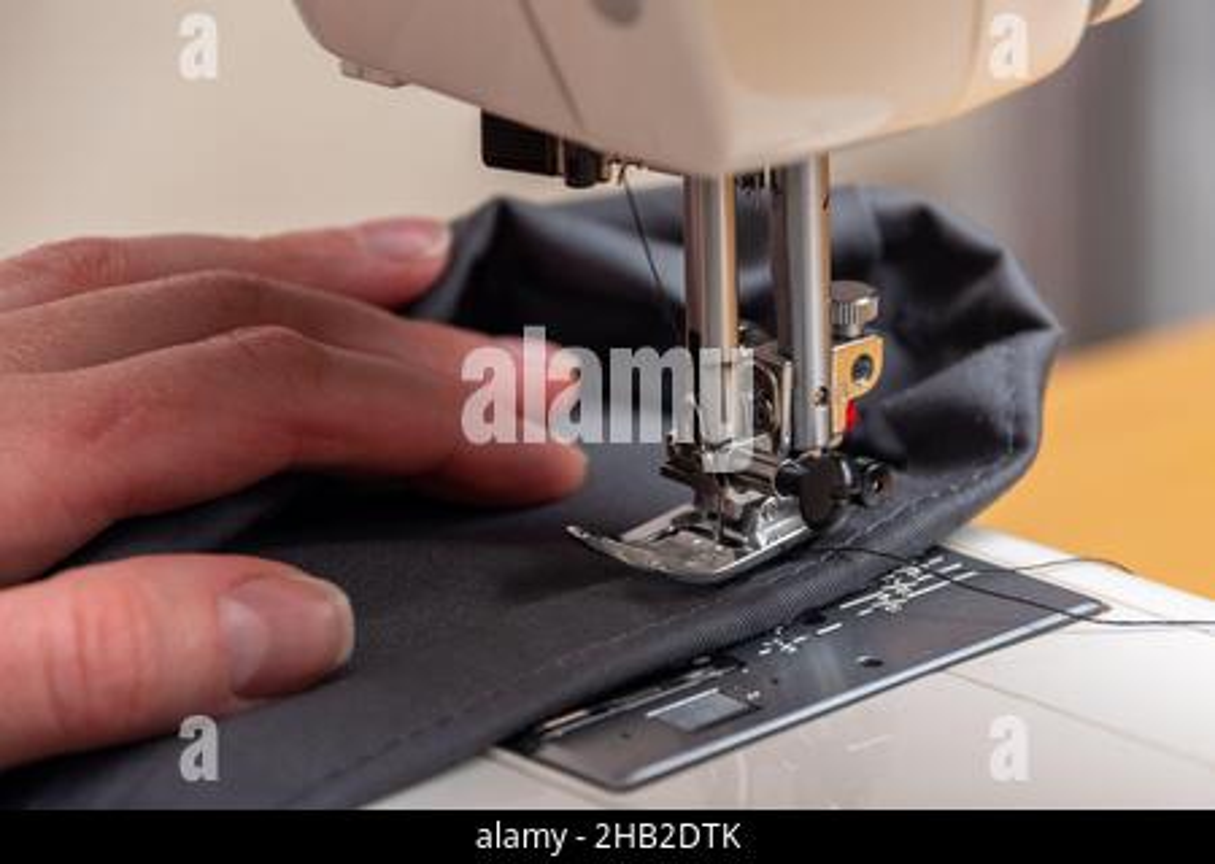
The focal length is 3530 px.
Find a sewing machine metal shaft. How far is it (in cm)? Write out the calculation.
Location: (805, 292)
Endpoints: (800, 163), (814, 452)
Size in the image = √((814 − 800)² + (452 − 163)²) = 289 px
Actual size ≈ 4.0 cm
Distance from the camera = focal length × actual size / size in the image = 3530 × 4.0 / 289 = 48.9 cm
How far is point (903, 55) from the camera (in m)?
0.45
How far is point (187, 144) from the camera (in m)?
0.66
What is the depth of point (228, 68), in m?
0.66
